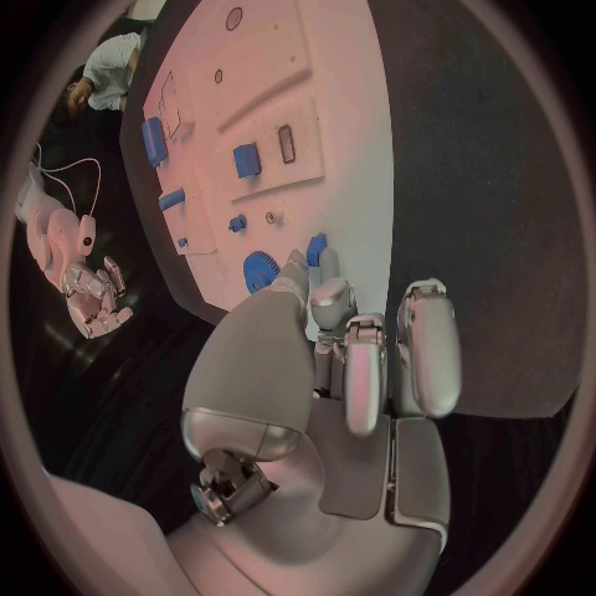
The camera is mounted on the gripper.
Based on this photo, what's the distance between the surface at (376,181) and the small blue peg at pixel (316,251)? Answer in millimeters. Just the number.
64
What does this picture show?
It shows a robot hand reaching toward a small blue part on a table with other blue pieces and shape boards.
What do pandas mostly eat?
Giant pandas mostly eat bamboo.
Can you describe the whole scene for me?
A silver-grey robot hand reaches over a pale table, with its fingertips close to a small blue piece. Several other blue parts, including a gear and some blocks, lie on the table and on pale boards with outlined shapes. Another robot hand is off to the left, and a person in a light-coloured top is in the upper left corner.
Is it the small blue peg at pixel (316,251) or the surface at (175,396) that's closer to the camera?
small blue peg at pixel (316,251)
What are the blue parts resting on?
A pale table with pale boards
